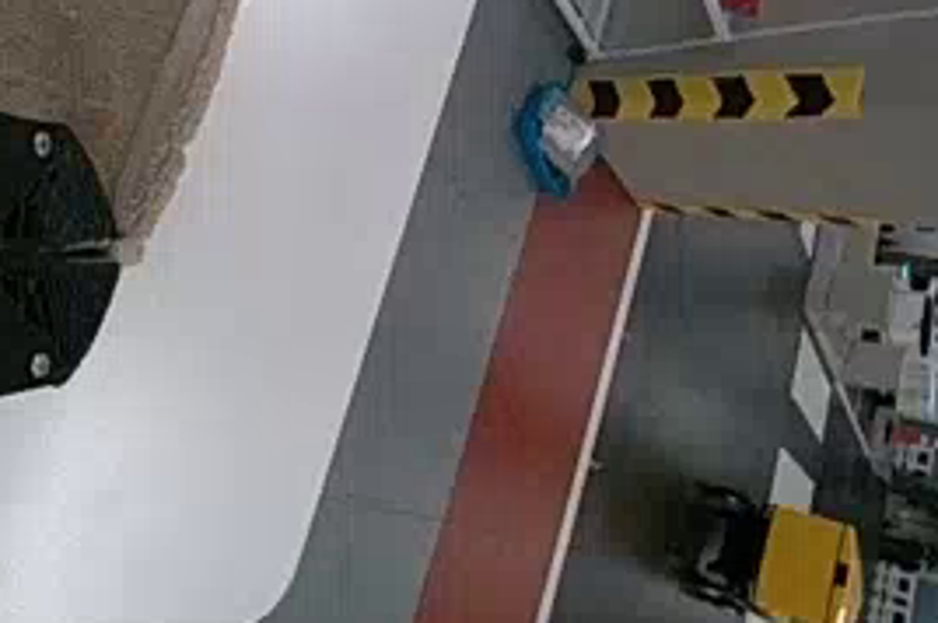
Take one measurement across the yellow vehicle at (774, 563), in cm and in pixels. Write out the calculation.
Actual size ≈ 52.6 cm
Opposite edges: (760, 613), (790, 512)
Size in the image = √((790 − 760)² + (613 − 512)²) = 105 px
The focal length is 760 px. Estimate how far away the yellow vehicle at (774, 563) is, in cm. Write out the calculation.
Depth = focal length × actual size / size in the image = 760 × 52.6 / 105 = 380.7 cm
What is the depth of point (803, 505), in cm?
666.9
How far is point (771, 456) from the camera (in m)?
5.43
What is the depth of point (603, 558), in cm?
310.8
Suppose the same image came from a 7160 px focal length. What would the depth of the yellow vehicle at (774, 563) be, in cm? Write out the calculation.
Depth = focal length × actual size / size in the image = 7160 × 52.6 / 105 = 3586.8 cm
